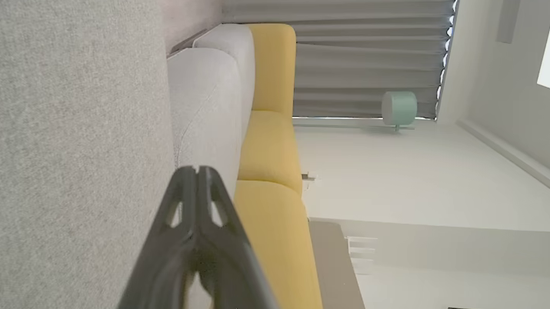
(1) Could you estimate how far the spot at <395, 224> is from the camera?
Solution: 2.13 metres.
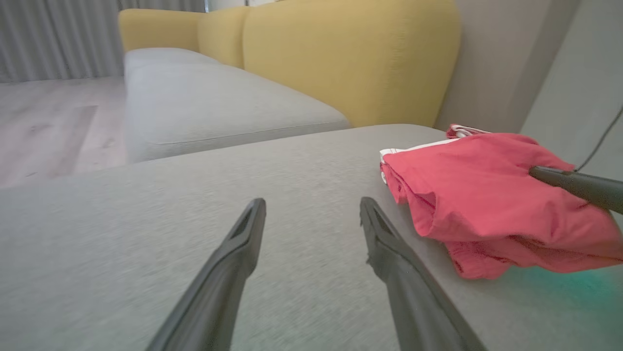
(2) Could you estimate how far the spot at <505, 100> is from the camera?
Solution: 0.67 metres.
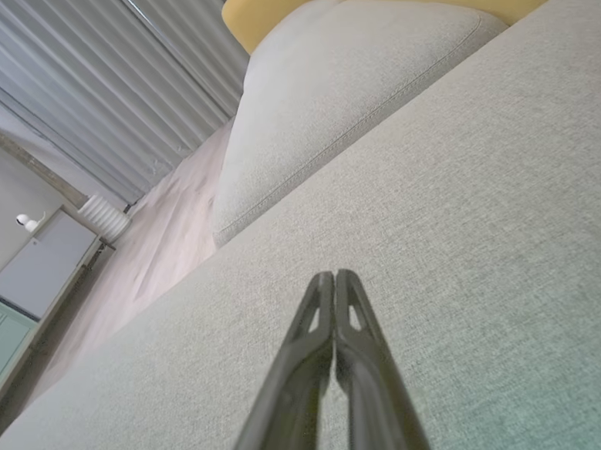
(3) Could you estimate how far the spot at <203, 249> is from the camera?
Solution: 1.68 metres.
